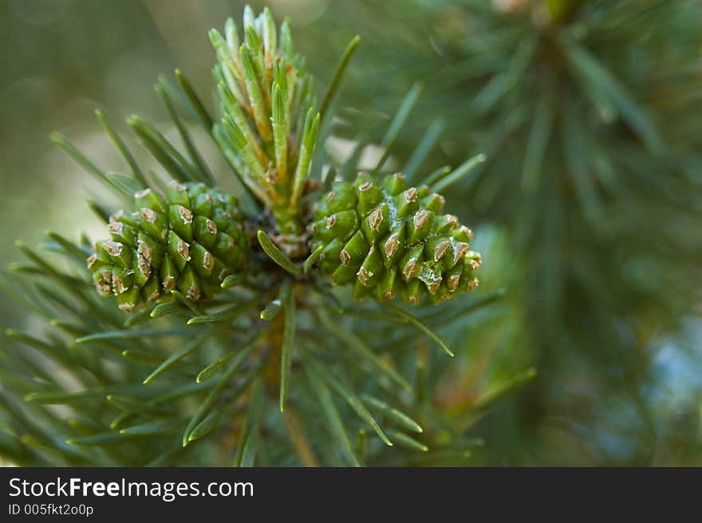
[INFO] farther item, the immature pinecone @ (392, 240) vs the spot at (6, 422): the spot at (6, 422)
[INFO] the spot at (200, 216) distance from viewpoint: 20.4 cm
[INFO] 3D distance between the immature pinecone @ (392, 240) and the spot at (6, 422): 10.5 cm
[INFO] camera range to the spot at (299, 96): 22.2 cm
[INFO] depth to the spot at (273, 225): 22.1 cm
